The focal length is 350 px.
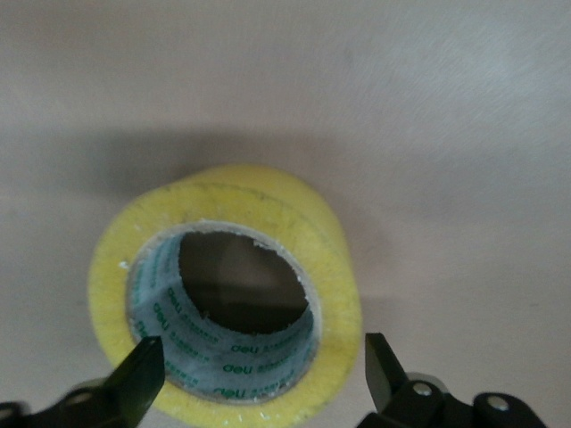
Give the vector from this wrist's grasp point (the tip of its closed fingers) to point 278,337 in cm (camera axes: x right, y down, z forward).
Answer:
(0.6, 0.1, 0.8)

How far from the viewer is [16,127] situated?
6.40 inches

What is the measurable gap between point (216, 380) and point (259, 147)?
10.5 cm

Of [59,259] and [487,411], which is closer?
[487,411]

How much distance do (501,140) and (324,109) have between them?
75mm

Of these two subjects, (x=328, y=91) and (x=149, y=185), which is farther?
(x=149, y=185)

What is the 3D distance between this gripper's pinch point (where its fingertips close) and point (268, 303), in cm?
1.9

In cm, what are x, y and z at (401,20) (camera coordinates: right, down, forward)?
(4.4, -7.7, 13.4)

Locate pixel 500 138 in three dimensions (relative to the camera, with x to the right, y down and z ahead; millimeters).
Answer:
(88, -32, 142)

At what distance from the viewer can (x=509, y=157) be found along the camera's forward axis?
0.143 meters

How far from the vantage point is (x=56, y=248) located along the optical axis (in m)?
0.177

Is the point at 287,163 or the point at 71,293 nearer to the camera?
the point at 287,163

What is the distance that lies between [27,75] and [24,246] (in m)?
0.086

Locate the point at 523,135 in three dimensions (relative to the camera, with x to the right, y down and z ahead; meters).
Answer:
(0.097, -0.033, 0.140)

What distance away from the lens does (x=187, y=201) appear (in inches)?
4.64

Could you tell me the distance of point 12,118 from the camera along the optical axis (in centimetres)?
16.2

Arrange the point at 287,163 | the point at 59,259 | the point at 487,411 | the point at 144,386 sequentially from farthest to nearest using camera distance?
the point at 59,259 > the point at 287,163 > the point at 144,386 > the point at 487,411

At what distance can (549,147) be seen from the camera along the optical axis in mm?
141

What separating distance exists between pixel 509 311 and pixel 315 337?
9.9cm

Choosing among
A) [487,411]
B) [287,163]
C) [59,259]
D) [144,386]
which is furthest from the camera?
[59,259]

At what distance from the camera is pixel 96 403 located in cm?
10.1

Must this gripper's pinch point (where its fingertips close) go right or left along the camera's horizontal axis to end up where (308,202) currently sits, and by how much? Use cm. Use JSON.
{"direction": "right", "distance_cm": 1.9}

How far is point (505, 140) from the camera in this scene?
0.141 m

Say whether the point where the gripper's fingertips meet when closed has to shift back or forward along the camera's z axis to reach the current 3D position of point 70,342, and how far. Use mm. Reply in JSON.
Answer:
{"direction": "forward", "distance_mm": 28}

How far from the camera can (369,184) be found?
152 mm

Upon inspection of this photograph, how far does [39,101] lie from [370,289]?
0.582 feet

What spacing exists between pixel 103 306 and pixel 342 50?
0.463 ft
